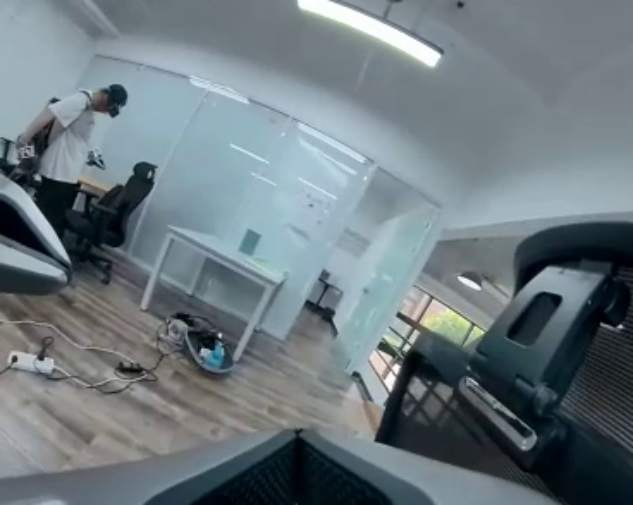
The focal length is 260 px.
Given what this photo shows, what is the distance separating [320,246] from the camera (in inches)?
114.97

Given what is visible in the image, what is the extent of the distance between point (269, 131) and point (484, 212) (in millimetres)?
2431

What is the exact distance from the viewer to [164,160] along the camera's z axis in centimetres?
276.3

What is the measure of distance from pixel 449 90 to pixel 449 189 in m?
1.10

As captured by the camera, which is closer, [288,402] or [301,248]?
[288,402]

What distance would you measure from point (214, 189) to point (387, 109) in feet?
7.20

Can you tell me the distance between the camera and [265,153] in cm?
289.3

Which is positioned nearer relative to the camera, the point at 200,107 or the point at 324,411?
the point at 324,411

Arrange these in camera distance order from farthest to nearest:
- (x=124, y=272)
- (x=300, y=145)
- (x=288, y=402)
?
1. (x=300, y=145)
2. (x=124, y=272)
3. (x=288, y=402)

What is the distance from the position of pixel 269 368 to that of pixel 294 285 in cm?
103.9

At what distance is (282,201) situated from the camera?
9.500ft

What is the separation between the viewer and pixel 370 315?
10.316 ft

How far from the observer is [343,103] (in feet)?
9.60

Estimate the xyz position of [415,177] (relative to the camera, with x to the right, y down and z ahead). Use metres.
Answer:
(1.133, -0.880, 2.952)

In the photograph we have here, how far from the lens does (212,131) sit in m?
2.84

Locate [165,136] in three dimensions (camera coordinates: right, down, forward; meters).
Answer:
(-1.743, -1.445, 2.777)

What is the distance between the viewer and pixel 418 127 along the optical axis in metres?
2.93

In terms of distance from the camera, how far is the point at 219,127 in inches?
112.09

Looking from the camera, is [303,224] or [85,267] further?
[303,224]

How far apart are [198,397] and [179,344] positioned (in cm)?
53.1

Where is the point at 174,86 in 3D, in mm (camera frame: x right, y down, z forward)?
(-1696, -2141, 2810)

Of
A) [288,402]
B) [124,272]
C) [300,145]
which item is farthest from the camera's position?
[300,145]

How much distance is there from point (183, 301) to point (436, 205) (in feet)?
9.93
